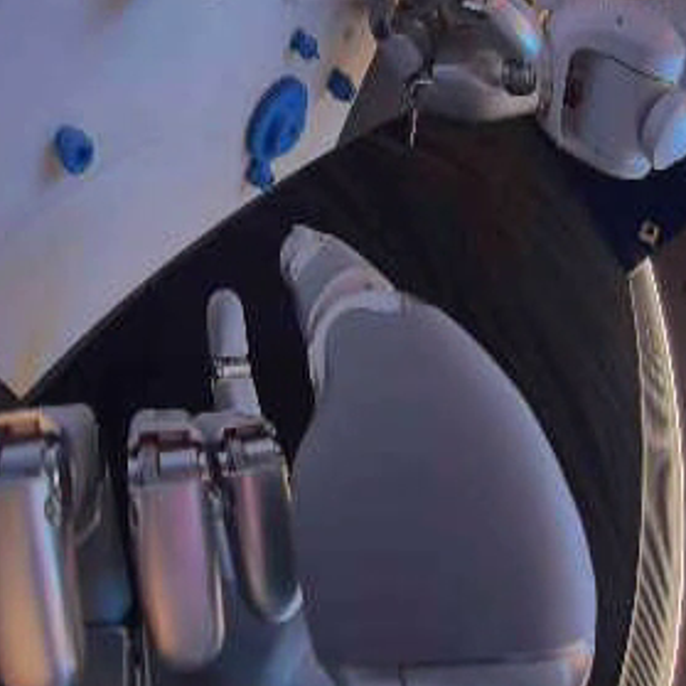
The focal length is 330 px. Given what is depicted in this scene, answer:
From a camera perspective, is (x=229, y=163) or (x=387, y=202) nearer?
(x=229, y=163)

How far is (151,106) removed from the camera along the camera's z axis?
13.0 centimetres

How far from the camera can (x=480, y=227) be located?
116.0cm

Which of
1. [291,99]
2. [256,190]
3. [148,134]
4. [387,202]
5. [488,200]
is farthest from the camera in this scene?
[488,200]

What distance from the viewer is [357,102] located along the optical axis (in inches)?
13.87

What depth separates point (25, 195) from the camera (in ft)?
0.296

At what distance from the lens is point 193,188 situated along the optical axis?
21.1 centimetres

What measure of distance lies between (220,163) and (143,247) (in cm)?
7.3

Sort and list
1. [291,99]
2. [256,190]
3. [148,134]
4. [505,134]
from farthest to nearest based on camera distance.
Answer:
[505,134]
[256,190]
[291,99]
[148,134]

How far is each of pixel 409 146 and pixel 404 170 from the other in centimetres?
15.3

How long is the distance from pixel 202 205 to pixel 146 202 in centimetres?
6.4

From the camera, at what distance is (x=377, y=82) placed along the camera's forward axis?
358 millimetres

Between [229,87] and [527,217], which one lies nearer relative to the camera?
[229,87]

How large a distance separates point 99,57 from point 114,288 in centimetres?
14.1

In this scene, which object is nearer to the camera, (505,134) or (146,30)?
(146,30)

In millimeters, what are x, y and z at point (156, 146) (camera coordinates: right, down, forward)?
(-99, -89, 152)

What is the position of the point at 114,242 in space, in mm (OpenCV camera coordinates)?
(-137, -52, 168)

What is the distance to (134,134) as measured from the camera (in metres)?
0.131

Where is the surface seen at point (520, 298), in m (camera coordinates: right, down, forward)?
(0.633, -0.134, 1.100)

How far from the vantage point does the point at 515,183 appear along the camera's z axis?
1484 millimetres

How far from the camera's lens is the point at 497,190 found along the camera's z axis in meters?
1.358

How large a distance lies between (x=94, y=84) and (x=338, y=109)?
277mm

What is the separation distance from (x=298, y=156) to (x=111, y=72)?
0.241 meters
